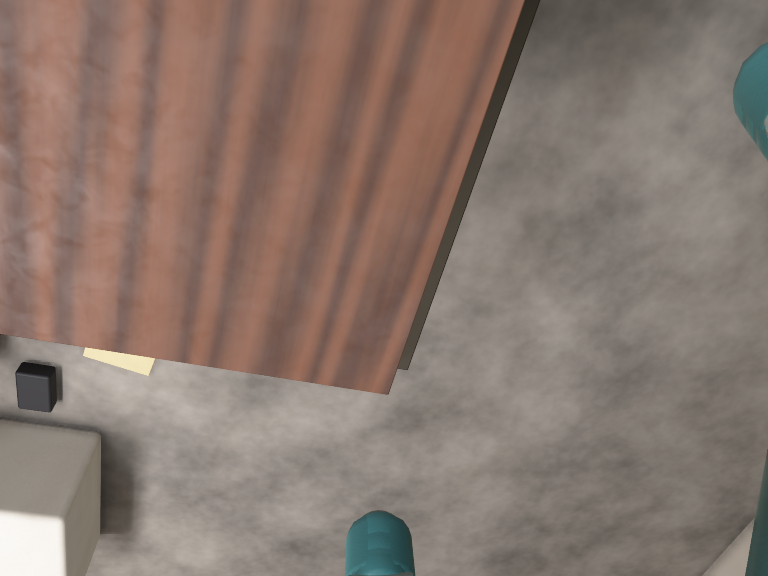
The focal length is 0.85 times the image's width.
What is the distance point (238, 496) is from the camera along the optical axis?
2138 millimetres

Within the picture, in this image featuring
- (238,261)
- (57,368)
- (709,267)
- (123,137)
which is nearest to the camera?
(123,137)

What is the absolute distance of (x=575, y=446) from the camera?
2.06 metres

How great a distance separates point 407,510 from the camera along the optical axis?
221.2cm

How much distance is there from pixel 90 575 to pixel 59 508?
82.8 centimetres

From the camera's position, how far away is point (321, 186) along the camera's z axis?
597 millimetres

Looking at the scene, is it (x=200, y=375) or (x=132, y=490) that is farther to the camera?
(x=132, y=490)

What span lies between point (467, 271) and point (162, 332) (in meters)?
1.08

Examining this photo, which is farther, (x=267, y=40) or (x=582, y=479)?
(x=582, y=479)

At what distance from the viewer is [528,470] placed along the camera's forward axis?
6.947ft

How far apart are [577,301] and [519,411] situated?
0.42 m

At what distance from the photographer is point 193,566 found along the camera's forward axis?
7.708 ft

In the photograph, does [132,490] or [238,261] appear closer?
[238,261]

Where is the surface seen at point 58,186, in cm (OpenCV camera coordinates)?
(-29.3, -9.1, 58.7)

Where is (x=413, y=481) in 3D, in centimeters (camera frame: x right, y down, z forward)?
(9.6, 63.0, 212.7)

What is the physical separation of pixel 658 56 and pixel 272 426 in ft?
4.63

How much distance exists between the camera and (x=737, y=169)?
5.024ft

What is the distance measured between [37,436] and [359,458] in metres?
0.94

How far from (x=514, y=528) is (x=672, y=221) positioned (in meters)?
1.25

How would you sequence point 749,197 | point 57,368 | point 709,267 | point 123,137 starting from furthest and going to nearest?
point 57,368 > point 709,267 > point 749,197 > point 123,137

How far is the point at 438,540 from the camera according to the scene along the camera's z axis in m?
2.31

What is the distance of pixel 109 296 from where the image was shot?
0.66 metres

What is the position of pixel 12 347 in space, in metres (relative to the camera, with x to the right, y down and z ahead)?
(-0.997, 0.160, 1.752)
